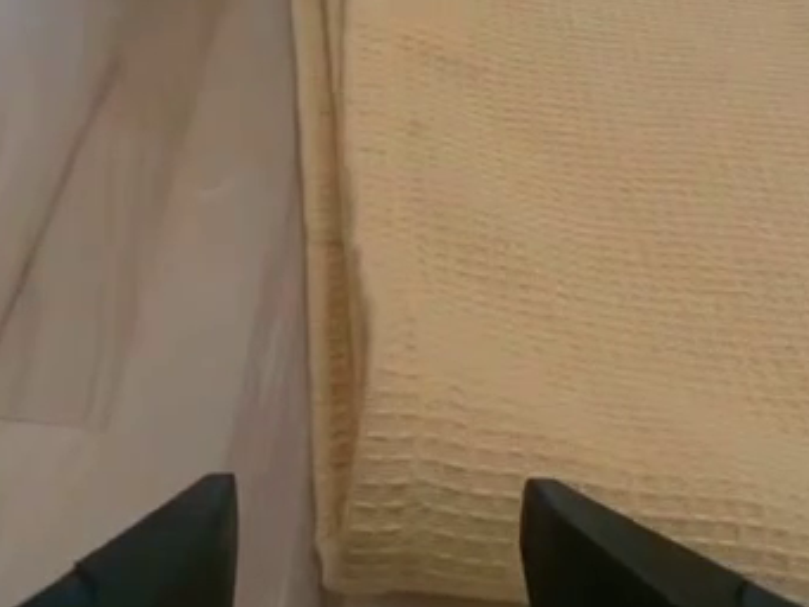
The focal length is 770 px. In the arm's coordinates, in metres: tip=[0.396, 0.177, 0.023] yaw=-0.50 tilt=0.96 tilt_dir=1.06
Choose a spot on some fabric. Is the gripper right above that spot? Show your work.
Fabric: pixel (686, 157)
Where the gripper would land: (376, 552)
Gap right in the picture ~ 0.081 m
Gap up in the picture ~ 0.104 m
Picture right, in the arm's axes = (cos(yaw), sin(yaw)) = (cos(-0.50), sin(-0.50)) = (0.878, -0.479)
Picture up, in the arm's axes = (-sin(yaw), cos(yaw)) = (0.479, 0.878)
Move = gap right * picture right + gap up * picture up = 0.081 * (0.878, -0.479) + 0.104 * (0.479, 0.878) = (0.121, 0.053) m
New position = tip + move = (0.396, 0.177) + (0.121, 0.053) = (0.517, 0.230) m
Distance to move = sqrt(0.121**2 + 0.053**2) = 0.132 m
Lined up (within 0.02 m)? 0.132 >= 0.02, so no
